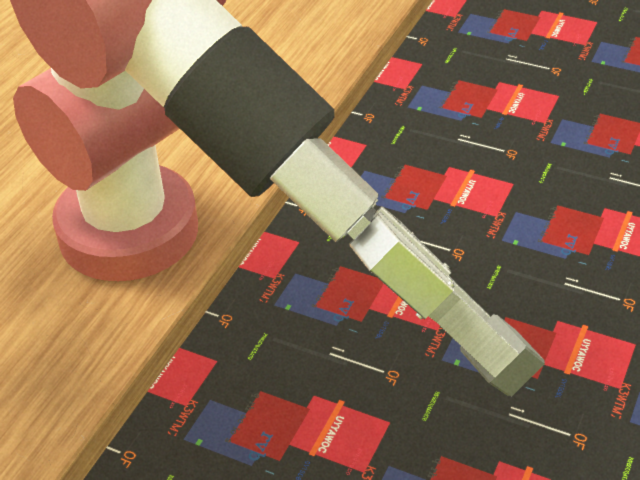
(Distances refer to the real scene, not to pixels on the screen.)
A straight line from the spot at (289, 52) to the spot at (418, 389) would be 0.79 m long.
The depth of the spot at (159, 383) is 1.75 m.
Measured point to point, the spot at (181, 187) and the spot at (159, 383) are 0.92 m apart.
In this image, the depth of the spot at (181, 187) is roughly 0.88 m.
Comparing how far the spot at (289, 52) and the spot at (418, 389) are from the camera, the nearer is the spot at (289, 52).
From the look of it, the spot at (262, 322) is 1.84 m from the camera.
